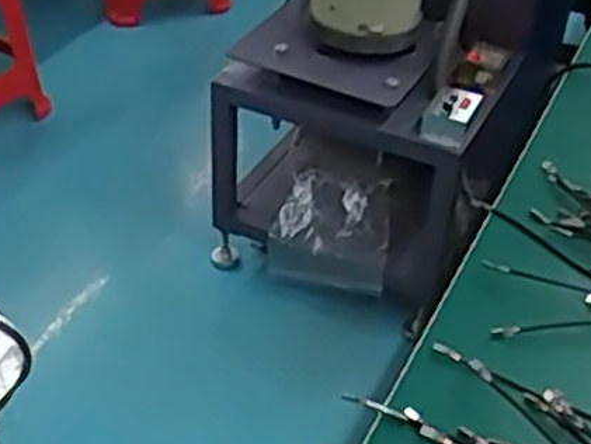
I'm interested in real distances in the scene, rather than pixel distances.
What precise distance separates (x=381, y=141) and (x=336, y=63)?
0.559 feet

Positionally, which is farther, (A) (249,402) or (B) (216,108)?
(A) (249,402)

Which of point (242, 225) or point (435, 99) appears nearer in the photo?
point (435, 99)

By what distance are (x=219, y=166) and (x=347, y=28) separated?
1.335 ft

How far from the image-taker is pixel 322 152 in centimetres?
193.3

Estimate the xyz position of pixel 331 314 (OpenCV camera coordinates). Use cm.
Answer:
(7.2, 18.3, 182.0)

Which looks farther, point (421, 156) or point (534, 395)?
point (421, 156)

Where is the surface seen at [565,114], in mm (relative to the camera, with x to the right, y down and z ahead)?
(348, -139, 1199)

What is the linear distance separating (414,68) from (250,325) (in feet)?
2.36

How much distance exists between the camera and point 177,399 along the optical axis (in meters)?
2.13

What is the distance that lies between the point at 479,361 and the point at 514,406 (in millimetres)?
43

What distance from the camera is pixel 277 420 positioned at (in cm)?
196.2

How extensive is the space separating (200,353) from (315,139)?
589mm

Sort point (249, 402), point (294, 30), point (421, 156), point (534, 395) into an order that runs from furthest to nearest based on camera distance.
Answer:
1. point (249, 402)
2. point (294, 30)
3. point (421, 156)
4. point (534, 395)

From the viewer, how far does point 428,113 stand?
5.156 feet

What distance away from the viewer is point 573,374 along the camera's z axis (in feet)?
2.46

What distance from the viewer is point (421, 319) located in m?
1.77

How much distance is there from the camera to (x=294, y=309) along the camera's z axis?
1.91 meters

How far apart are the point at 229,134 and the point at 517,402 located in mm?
1112

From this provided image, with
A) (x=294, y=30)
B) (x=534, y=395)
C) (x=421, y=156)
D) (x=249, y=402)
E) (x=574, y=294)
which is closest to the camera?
(x=534, y=395)

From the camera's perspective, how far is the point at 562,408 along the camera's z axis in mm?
720

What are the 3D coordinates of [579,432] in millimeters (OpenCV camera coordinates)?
(216, 160, 708)

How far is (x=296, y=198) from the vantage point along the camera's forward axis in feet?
6.14
